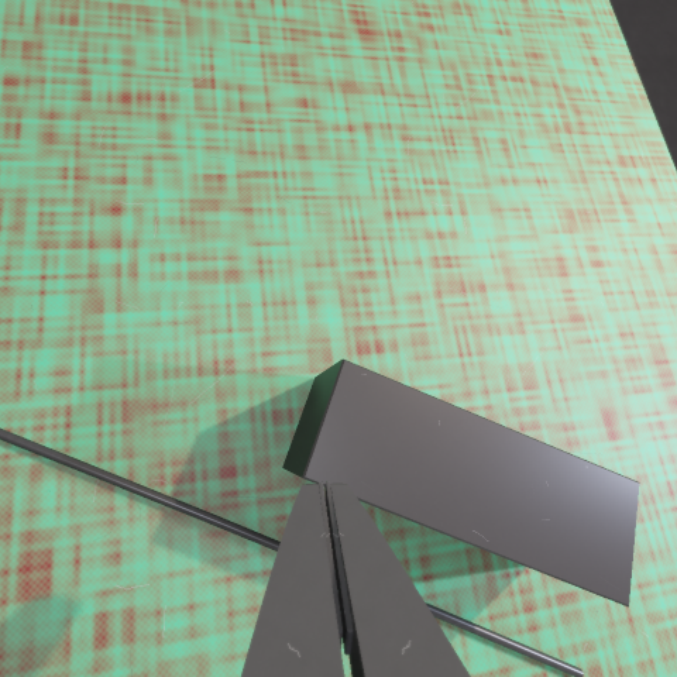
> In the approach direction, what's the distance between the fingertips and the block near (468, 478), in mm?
That'd be 23 mm.
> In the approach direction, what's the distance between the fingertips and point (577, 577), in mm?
That'd be 7 mm.
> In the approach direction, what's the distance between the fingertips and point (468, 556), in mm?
That'd be 36 mm.
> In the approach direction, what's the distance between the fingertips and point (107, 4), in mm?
That'd be 193 mm.
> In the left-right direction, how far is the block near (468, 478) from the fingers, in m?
Close to 0.052 m to the right.
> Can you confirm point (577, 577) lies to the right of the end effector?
Yes
